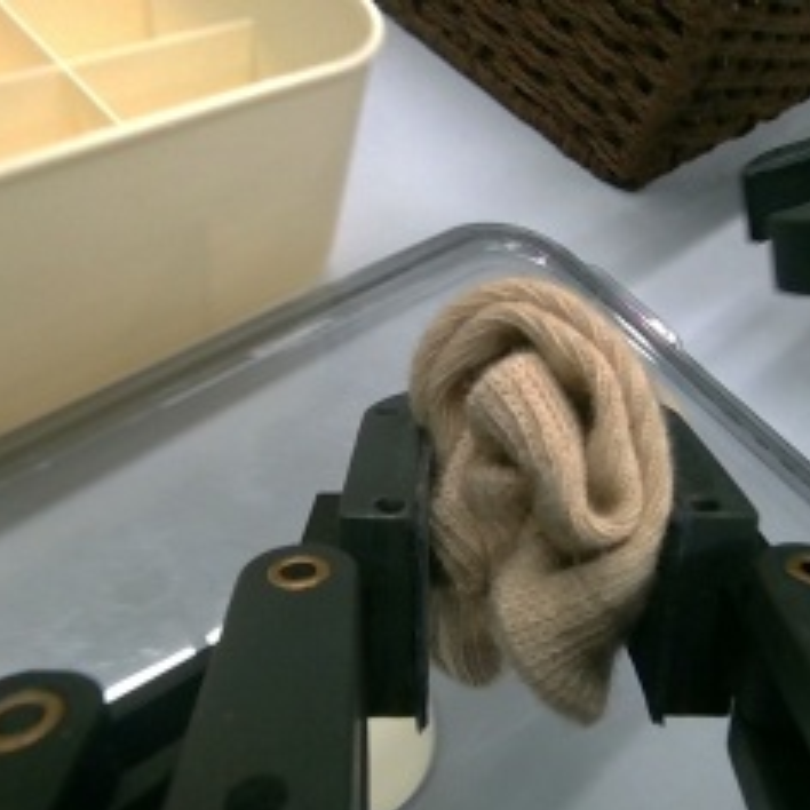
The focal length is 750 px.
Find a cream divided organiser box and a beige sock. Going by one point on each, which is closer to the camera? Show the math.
Cream divided organiser box: pixel (29, 180), depth ≈ 13.1 cm
Beige sock: pixel (533, 399), depth ≈ 8.3 cm
Comparison: 8.3 < 13.1
Answer: beige sock
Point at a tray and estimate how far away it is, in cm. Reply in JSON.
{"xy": [56, 554], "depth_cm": 16.6}
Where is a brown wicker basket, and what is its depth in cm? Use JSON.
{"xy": [640, 77], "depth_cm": 25.8}
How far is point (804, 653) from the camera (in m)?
0.060
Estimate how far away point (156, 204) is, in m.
0.156
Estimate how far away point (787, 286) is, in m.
0.192
